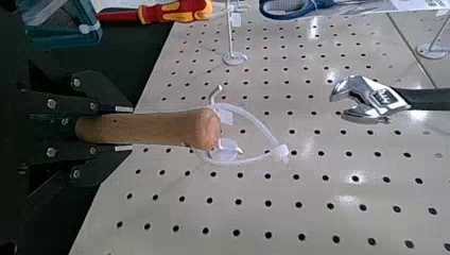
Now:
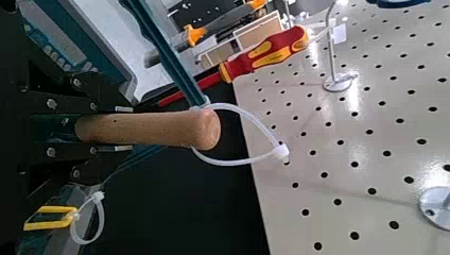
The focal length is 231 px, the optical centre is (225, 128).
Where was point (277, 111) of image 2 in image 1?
[184, 63]
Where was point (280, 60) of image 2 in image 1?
[184, 21]
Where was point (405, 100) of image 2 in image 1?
[259, 85]
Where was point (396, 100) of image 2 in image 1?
[254, 83]
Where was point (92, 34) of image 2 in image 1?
out of view
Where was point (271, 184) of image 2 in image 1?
[145, 109]
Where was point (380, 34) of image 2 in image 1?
[286, 35]
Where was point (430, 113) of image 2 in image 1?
[263, 98]
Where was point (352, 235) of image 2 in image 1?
[169, 150]
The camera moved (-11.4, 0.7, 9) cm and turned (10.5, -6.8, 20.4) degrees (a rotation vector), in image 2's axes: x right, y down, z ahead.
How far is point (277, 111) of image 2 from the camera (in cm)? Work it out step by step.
Match in image 1: (184, 63)
Lens distortion: small
Corrected for the turn = (184, 63) rotated by (-10.5, 6.8, -20.4) degrees = (200, 119)
Disparity in x = 200 − 277 = -77 px
Pixels from centre = 200 − 225 = -25 px
Depth = (focal length × move right − pixels from centre × move ahead) ÷ disparity = (231 × (-11.4) − (-25) × 9) ÷ (-77) = (-2633.4 − (-225)) ÷ (-77) = -2408.4 ÷ (-77) = 31.3 cm
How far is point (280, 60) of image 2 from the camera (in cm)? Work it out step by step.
Match in image 1: (184, 21)
Lens distortion: small
Corrected for the turn = (184, 21) rotated by (-10.5, 6.8, -20.4) degrees = (188, 84)
Disparity in x = 188 − 280 = -92 px
Pixels from centre = 188 − 225 = -37 px
Depth = (focal length × move right − pixels from centre × move ahead) ÷ disparity = (231 × (-11.4) − (-37) × 9) ÷ (-92) = (-2633.4 − (-333)) ÷ (-92) = -2300.4 ÷ (-92) = 25.0 cm
